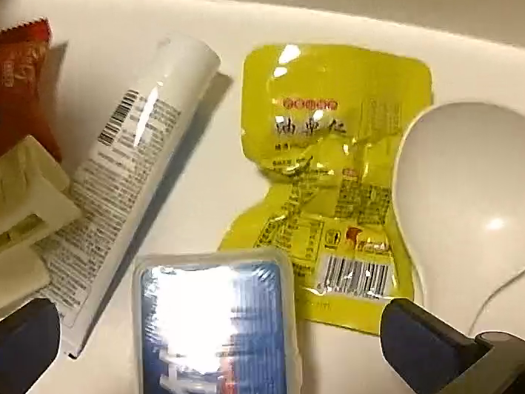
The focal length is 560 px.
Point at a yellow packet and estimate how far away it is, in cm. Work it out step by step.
Location: (328, 179)
Endpoints: (310, 320), (347, 45)
Apparent span = √((347 - 310)² + (320 - 45)²) = 277 px
Physical span ≈ 10.6 cm
Distance = focal length × physical span / apparent span = 560 × 10.6 / 277 = 21.4 cm
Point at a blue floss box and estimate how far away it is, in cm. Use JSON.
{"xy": [217, 371], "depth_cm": 17.4}
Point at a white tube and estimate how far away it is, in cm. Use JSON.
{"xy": [134, 163], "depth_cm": 21.9}
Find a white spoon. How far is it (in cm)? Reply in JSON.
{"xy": [483, 193], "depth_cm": 19.4}
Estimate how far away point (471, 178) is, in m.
0.194
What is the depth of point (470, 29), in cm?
23.3
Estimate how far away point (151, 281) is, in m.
0.189
